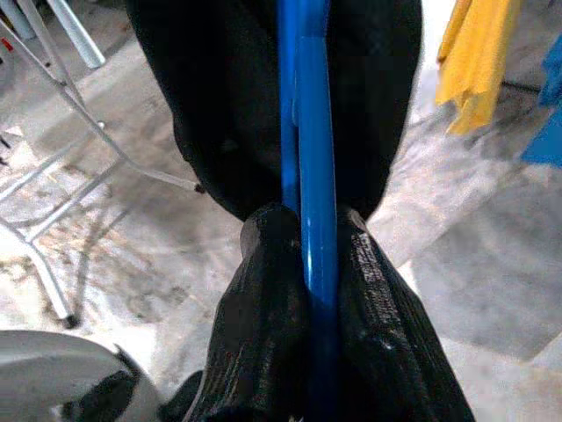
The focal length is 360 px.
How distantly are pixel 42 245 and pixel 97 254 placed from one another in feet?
0.645

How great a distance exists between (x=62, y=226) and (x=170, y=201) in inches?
13.69

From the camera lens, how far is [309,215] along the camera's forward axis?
6.5cm

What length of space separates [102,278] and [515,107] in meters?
1.272

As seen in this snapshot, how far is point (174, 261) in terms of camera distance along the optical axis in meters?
0.941

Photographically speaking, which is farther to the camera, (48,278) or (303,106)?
(48,278)

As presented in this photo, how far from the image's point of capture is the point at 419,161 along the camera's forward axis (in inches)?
38.69

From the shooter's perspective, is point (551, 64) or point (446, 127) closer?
point (551, 64)

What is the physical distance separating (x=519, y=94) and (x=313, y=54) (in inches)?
49.15

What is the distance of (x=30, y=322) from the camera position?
0.925 metres

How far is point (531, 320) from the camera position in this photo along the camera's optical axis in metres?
0.722

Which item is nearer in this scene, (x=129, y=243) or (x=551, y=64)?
(x=551, y=64)

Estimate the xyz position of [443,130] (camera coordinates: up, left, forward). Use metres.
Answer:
(0.233, -0.476, 1.029)

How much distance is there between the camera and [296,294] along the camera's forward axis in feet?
0.202

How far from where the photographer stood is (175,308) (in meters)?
0.869

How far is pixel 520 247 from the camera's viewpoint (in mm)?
811

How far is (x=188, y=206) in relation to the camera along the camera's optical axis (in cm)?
103.1

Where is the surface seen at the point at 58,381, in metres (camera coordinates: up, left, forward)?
(-0.184, 0.239, 0.378)

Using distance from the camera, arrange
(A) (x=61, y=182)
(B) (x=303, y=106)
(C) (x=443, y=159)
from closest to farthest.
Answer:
(B) (x=303, y=106) → (C) (x=443, y=159) → (A) (x=61, y=182)

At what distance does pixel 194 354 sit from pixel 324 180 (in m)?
0.832

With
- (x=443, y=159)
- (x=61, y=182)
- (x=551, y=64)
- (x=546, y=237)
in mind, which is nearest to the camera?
(x=551, y=64)

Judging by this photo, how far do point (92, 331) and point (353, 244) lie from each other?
0.982 m

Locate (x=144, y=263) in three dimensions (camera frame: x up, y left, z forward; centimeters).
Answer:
(-14.4, 37.1, 95.4)
